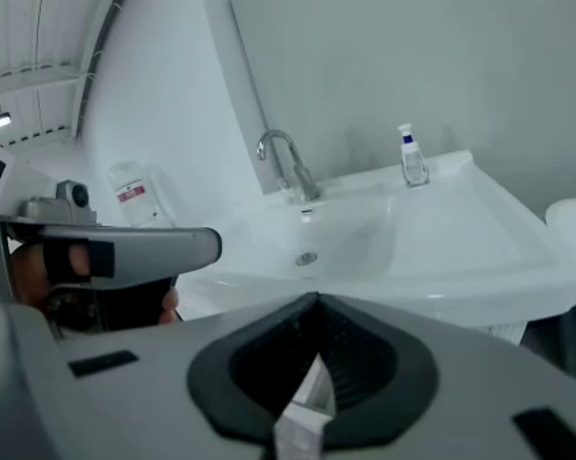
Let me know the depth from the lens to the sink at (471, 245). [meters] approximately 0.183 m
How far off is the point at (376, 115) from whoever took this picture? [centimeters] approximately 59.0 cm
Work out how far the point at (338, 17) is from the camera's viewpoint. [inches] approximately 18.7 in
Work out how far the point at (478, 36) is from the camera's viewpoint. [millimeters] approximately 280 mm
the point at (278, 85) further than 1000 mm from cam no
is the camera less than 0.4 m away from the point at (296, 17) no
